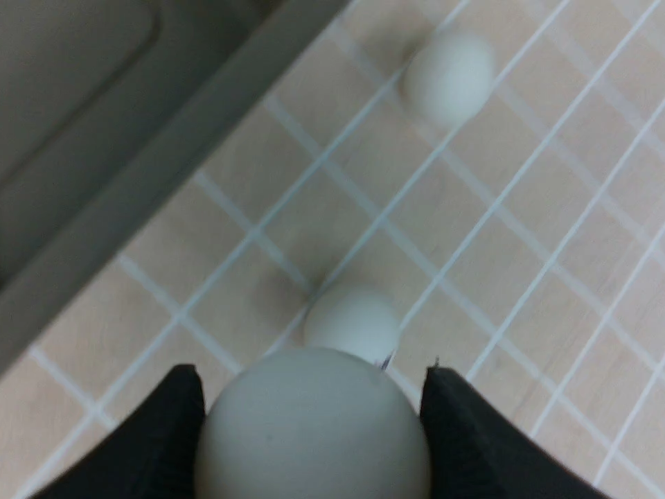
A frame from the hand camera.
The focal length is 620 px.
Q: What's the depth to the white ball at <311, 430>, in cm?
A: ~9.5 cm
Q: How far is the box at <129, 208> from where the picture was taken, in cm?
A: ~17.7 cm
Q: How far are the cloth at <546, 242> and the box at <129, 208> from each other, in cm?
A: ~22.2 cm
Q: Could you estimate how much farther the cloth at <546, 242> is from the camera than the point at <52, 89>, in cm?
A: ~6.1 cm
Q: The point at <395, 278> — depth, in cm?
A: ~29.6 cm
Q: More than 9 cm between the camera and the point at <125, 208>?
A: Yes
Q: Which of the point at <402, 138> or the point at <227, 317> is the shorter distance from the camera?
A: The point at <227, 317>
